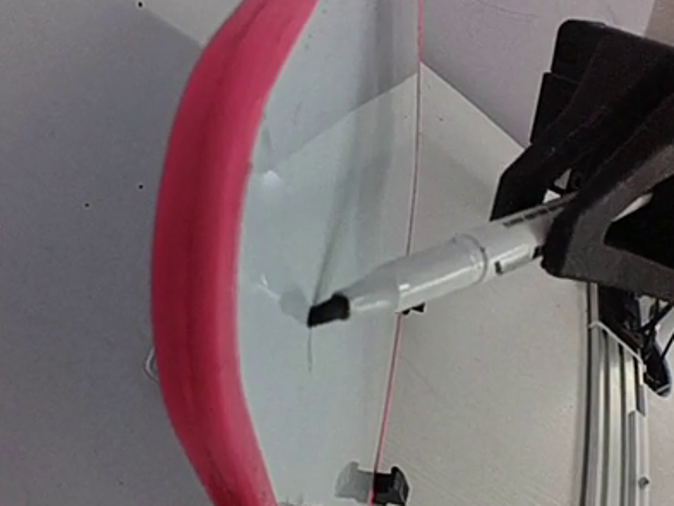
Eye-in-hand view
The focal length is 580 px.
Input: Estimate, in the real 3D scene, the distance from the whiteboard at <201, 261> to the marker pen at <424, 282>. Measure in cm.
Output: 4.8 centimeters
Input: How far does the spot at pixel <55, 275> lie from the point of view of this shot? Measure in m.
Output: 0.302 meters
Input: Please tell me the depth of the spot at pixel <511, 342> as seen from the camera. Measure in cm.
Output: 50.8 centimeters
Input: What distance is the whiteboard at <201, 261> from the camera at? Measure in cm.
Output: 5.2 centimeters
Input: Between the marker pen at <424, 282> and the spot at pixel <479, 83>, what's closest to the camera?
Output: The marker pen at <424, 282>
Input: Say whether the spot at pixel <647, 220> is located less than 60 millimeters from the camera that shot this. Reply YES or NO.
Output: NO
